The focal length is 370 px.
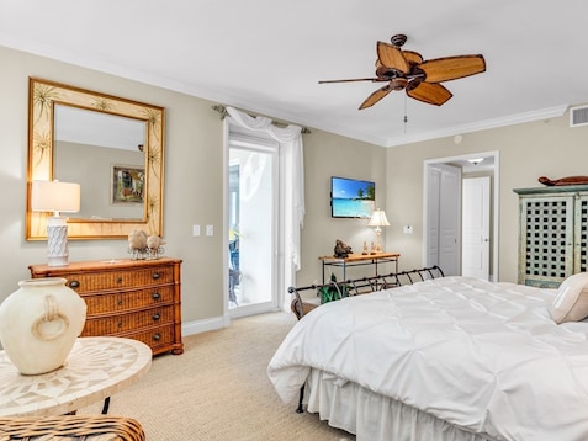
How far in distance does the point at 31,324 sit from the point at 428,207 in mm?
5564

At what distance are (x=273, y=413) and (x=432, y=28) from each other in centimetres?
293

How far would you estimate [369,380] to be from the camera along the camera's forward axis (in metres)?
1.75

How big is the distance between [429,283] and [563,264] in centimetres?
216

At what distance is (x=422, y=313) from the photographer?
6.60ft

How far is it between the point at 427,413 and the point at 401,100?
3.63m

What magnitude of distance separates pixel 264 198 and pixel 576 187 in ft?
11.9

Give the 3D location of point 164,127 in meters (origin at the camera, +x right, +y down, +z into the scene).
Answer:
(-1.30, -0.94, 3.90)

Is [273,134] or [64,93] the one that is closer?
[64,93]

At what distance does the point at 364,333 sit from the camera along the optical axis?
1858 millimetres

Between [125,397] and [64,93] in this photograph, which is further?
[64,93]

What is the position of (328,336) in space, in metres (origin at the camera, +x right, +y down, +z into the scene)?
(0.19, 0.63, 2.00)

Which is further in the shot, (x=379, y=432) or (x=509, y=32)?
(x=509, y=32)

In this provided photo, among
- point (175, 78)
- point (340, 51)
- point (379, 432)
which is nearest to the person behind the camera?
point (379, 432)

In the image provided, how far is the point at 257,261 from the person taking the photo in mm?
5018

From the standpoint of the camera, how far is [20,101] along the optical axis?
3167 mm

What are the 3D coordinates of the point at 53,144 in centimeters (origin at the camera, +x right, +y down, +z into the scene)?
(-201, -63, 330)

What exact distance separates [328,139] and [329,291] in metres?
2.66

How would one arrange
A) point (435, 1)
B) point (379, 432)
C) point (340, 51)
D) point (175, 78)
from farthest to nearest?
1. point (175, 78)
2. point (340, 51)
3. point (435, 1)
4. point (379, 432)

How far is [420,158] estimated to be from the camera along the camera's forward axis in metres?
5.88

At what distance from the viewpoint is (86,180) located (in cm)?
346

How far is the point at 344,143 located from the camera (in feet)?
18.8

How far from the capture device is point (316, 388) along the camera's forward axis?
7.02 feet
